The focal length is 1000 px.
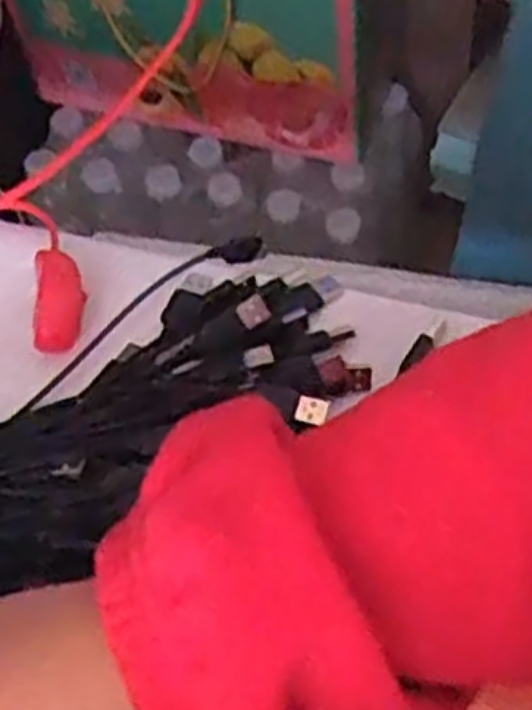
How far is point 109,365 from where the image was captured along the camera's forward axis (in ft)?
1.512

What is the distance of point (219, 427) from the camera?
0.300 m

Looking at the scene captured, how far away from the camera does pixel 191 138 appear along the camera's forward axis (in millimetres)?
948

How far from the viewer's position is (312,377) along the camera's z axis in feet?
1.415

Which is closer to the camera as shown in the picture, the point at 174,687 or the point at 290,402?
the point at 174,687

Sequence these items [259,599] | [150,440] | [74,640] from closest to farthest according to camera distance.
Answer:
[259,599], [74,640], [150,440]

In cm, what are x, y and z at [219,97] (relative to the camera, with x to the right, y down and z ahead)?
(-4.0, -22.7, 88.9)

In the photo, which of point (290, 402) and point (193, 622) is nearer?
point (193, 622)

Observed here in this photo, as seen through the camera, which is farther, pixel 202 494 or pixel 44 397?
pixel 44 397

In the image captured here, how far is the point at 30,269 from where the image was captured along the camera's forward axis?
1.584ft

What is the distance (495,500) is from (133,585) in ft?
0.340

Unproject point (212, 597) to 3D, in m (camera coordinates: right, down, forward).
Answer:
(-0.014, 0.064, 0.265)

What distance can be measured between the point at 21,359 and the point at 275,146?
499 millimetres

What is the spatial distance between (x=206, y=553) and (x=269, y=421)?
5.7 centimetres

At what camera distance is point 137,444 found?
1.352 feet

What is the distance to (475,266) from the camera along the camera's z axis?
32.12 inches

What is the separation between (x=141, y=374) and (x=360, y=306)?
10.6 centimetres

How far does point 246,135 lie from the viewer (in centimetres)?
91.2

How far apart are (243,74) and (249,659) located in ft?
2.215

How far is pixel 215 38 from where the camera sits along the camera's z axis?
2.758 feet

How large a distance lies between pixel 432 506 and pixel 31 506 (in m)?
0.188

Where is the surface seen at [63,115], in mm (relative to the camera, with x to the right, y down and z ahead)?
(-191, -228, 971)

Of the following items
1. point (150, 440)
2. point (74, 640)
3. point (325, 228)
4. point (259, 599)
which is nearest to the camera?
point (259, 599)
